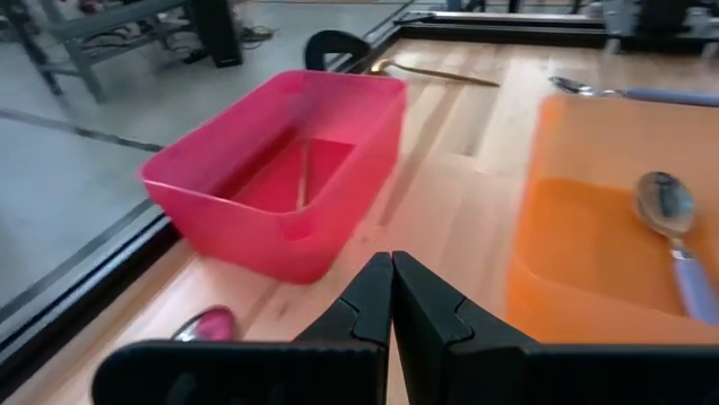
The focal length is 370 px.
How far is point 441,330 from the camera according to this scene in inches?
2.43

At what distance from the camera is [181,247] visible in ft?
0.869

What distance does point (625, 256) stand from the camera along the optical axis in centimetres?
22.9

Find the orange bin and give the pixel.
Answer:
(595,259)

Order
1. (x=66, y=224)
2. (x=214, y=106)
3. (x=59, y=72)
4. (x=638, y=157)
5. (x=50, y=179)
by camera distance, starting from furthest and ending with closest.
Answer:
(x=59, y=72)
(x=214, y=106)
(x=50, y=179)
(x=66, y=224)
(x=638, y=157)

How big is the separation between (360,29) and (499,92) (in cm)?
362.9

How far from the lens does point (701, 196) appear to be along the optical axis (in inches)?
9.76

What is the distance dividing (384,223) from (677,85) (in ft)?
1.294

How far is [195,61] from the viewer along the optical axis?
341.6cm

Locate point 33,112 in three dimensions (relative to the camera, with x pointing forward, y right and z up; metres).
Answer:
(2.772, -2.480, 0.683)

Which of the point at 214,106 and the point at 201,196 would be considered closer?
the point at 201,196

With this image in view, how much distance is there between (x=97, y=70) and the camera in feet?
11.053

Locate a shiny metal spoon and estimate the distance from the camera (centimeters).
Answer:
(666, 208), 24.0 centimeters

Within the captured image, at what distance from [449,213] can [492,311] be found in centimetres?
8.6

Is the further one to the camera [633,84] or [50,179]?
[50,179]

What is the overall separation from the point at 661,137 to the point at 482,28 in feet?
1.287

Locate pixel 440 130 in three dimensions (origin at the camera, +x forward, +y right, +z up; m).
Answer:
(0.370, 0.082, 0.072)

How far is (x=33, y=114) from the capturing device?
8.980 feet

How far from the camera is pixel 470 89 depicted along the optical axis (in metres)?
0.440

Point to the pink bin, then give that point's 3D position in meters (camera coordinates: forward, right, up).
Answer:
[279,179], at (0.319, -0.069, 0.020)
